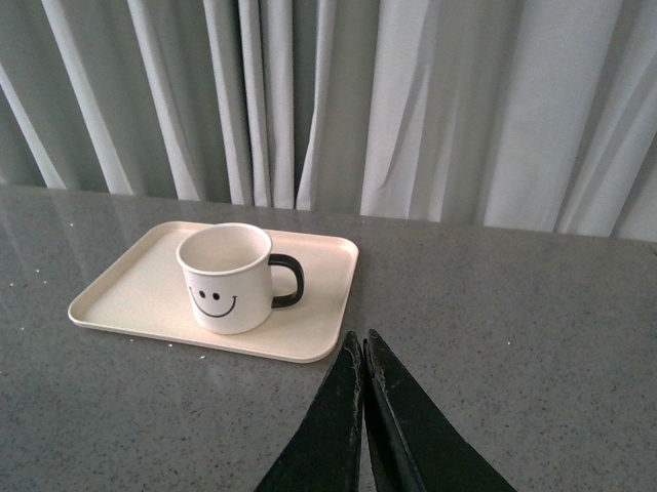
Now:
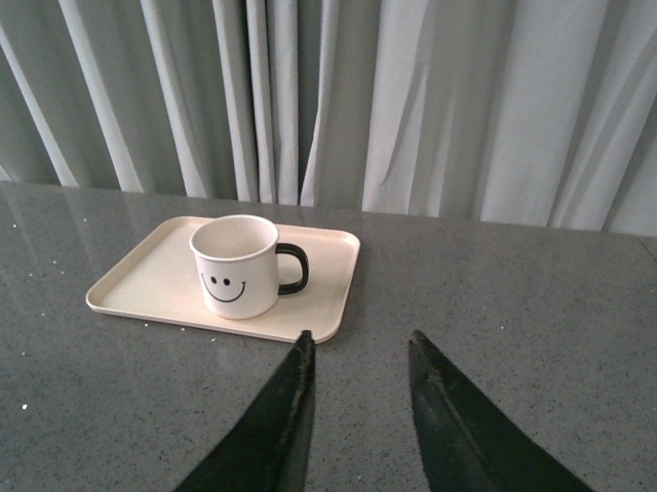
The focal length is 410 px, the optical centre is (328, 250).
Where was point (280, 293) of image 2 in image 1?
[274, 306]
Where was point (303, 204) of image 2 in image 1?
[299, 208]
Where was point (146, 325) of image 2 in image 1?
[131, 340]
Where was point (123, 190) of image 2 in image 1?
[112, 192]
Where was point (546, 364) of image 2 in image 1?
[556, 384]
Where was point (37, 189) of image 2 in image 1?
[22, 191]
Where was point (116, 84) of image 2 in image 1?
[103, 82]
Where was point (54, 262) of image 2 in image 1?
[37, 271]
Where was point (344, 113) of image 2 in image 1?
[342, 113]
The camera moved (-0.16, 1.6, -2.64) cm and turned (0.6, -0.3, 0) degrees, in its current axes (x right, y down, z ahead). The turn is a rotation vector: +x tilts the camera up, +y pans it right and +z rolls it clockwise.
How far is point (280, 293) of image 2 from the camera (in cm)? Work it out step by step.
Same point in image 1: (274, 306)
Lens distortion: small
Without the rotation = (274, 306) rotated by (-0.6, 0.3, 0) degrees = (276, 310)
Disparity in y = 310 - 293 = 17 px
Pixels from centre = 310 - 250 = 60 px
Depth = (focal length * move down - pixels from centre * move ahead) / disparity = (410 * 1.6 - 60 * (-2.64)) / 17 = (656 - (-158.4)) / 17 = 814.4 / 17 = 47.9 cm
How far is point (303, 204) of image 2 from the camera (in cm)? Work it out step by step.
Same point in image 1: (299, 208)
Lens distortion: small
Without the rotation = (299, 208) rotated by (-0.6, 0.3, 0) degrees = (301, 212)
Disparity in y = 212 - 204 = 8 px, too small to triangulate
Depth ~ 70.0 cm
